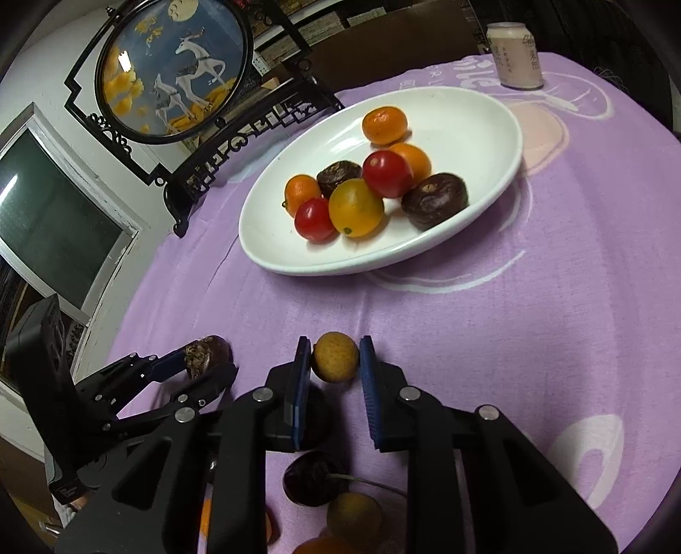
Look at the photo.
The surface at (490, 341) closer than 0.07 metres to the lens?
A) No B) Yes
A

What distance separates the surface at (308, 250) from the camera?
A) 0.33 metres B) 0.20 metres C) 0.94 metres D) 0.56 metres
B

Give the depth of the surface at (269, 490) relative to the camera.
A) 0.05 metres B) 0.11 metres
B

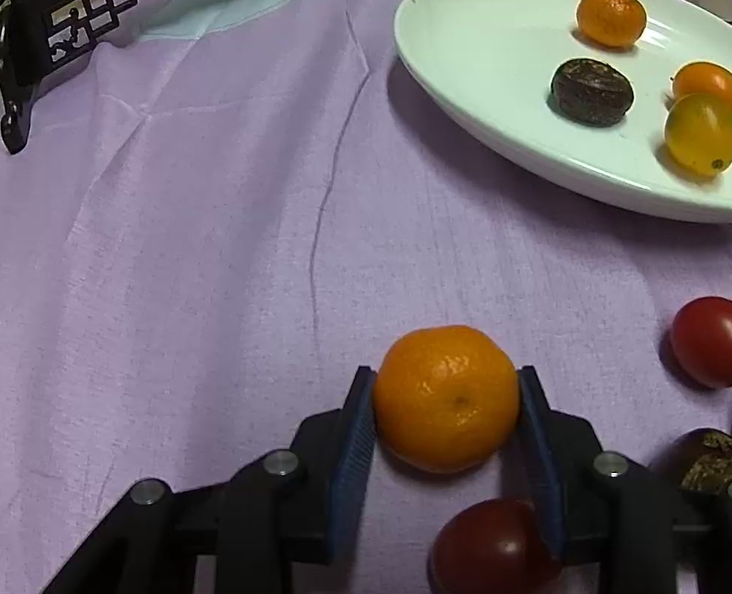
The surface at (447, 188) closer than 0.39 metres to the lens?
A) No B) Yes
B

What distance separates the surface at (330, 41) from the camera?
A) 0.07 metres B) 0.26 metres C) 0.17 metres D) 0.11 metres
B

Give the depth of the surface at (93, 84) relative to the camera.
A) 2.45 metres B) 0.27 metres C) 1.18 metres D) 0.57 metres
B

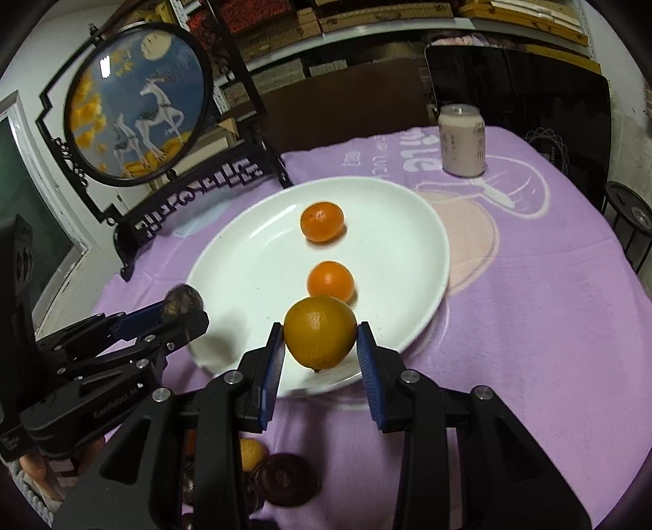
The surface at (499, 351) closer than 0.23 metres to the lens?
A) No B) Yes
B

What distance separates the surface at (117, 294) from the camera?
A) 0.37 metres B) 0.77 metres
A

Give the depth of the surface at (324, 158) relative to the camera.
A) 0.44 metres B) 1.41 metres C) 0.25 metres D) 0.79 metres
A

